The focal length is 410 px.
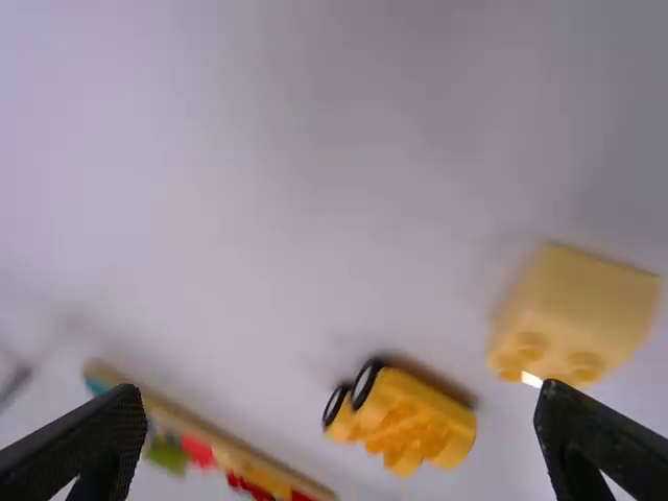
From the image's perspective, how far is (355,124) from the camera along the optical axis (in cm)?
11.3

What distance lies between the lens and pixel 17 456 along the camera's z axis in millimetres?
62

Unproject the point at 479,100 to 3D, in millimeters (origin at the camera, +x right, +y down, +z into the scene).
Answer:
(34, -37, 96)

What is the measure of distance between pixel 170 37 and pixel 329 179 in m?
0.060

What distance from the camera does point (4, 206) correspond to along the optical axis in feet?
0.785

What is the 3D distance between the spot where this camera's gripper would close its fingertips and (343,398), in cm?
15.4

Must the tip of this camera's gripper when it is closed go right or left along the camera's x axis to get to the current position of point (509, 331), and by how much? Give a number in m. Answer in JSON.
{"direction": "right", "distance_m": 0.054}

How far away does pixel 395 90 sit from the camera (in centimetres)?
10.2

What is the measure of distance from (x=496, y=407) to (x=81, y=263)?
0.258m

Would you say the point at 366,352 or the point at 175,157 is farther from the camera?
the point at 366,352

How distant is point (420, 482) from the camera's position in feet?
1.107

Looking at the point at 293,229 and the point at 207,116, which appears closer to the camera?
the point at 207,116

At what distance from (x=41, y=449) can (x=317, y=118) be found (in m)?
0.096

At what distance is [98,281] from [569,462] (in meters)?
0.281

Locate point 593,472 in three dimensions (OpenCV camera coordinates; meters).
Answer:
(0.051, 0.043, 0.080)

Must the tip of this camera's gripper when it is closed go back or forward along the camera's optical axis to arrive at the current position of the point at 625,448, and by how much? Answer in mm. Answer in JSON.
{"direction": "back", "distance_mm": 29}

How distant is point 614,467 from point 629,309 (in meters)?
0.058

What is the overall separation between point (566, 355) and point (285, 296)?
11.9cm

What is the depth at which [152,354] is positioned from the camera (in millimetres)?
349

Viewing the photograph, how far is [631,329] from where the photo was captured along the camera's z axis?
4.36 inches

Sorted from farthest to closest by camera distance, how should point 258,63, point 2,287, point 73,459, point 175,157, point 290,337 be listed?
point 2,287 > point 290,337 > point 175,157 > point 258,63 > point 73,459

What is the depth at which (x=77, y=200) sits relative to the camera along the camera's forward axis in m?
0.203

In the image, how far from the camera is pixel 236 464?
0.516 meters

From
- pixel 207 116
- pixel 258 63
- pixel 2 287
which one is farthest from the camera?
pixel 2 287

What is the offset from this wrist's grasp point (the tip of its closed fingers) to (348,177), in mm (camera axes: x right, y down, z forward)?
(3, -59, 34)

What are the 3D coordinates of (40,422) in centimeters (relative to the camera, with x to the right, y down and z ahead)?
(-57.3, 32.4, 78.7)

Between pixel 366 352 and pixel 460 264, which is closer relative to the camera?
pixel 460 264
